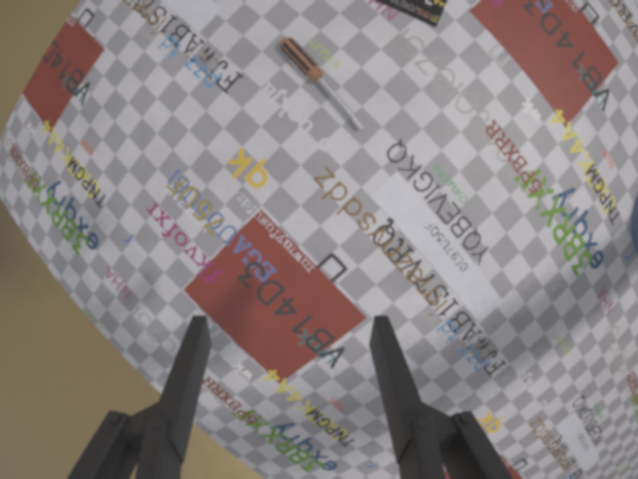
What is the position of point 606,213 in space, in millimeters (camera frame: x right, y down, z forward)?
(284, -25, 266)

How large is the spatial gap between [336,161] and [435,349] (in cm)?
19.3

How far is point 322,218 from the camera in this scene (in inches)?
11.43

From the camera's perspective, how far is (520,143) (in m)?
0.262

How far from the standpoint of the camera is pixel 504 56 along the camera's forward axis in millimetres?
247

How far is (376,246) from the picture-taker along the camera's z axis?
0.292 metres

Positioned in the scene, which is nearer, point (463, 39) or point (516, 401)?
point (463, 39)

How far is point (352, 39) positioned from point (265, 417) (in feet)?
1.226

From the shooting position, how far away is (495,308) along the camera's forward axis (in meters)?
0.295

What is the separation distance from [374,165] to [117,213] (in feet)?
0.804

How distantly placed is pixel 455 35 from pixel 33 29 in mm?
1697

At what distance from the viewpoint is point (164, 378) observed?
343 mm

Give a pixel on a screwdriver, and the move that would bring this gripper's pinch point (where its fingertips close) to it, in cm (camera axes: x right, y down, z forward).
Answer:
(315,75), offset (1.1, -16.8, 10.5)

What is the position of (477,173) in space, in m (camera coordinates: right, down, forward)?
(0.134, -0.054, 0.271)

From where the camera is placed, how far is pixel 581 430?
12.61 inches

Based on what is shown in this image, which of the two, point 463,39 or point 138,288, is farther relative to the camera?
point 138,288

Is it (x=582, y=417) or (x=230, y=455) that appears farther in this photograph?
(x=230, y=455)

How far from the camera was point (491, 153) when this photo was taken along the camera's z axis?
267 millimetres
